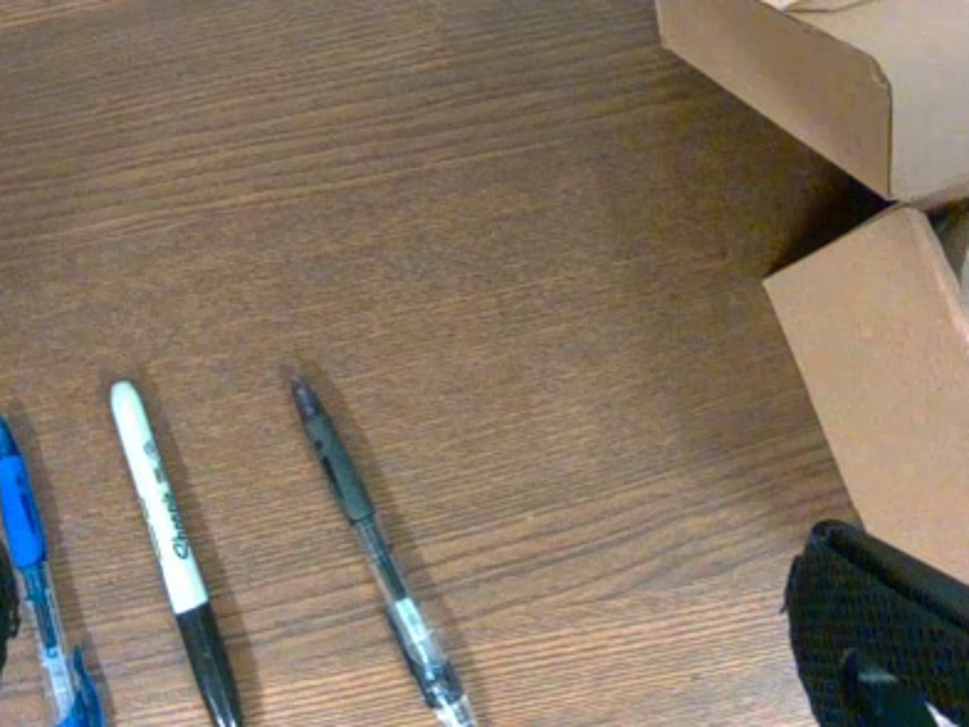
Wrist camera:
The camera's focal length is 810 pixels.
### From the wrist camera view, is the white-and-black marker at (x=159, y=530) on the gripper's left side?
Yes.

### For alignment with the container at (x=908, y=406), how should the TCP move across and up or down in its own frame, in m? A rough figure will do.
Right by 0.14 m; down by 0.06 m.

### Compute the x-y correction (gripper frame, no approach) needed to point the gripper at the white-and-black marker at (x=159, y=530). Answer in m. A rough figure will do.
Left by 0.09 m; down by 0.13 m.

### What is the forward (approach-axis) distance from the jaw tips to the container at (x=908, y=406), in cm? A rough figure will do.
12 cm.

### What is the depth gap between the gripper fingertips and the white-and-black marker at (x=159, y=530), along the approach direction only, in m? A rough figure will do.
0.15 m.

